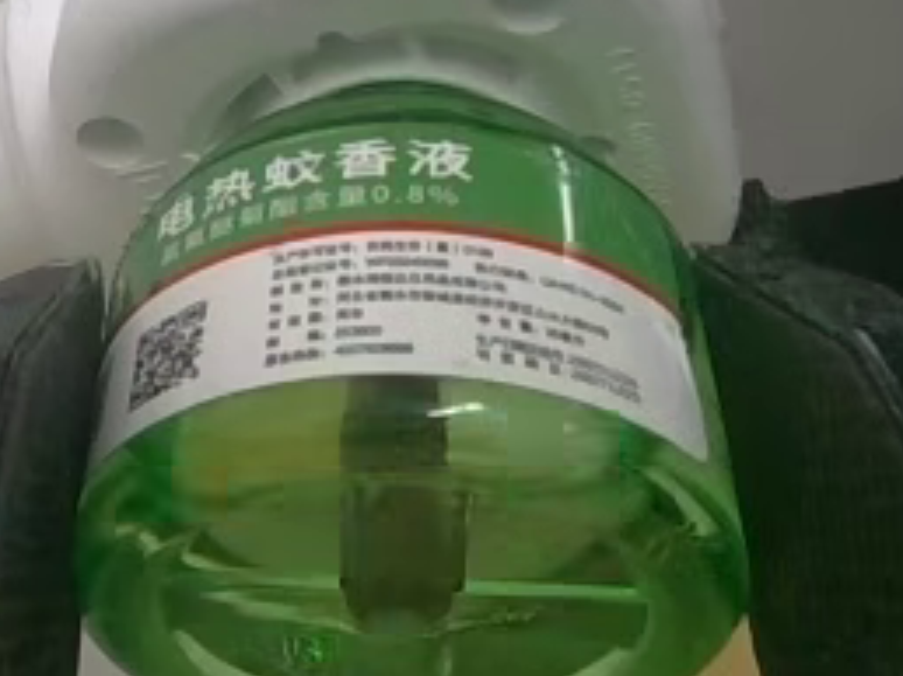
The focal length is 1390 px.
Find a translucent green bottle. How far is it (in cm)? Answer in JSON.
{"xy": [411, 499], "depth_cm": 7.2}
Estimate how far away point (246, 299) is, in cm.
7.7
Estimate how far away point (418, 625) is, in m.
0.080
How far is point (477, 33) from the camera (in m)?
0.092
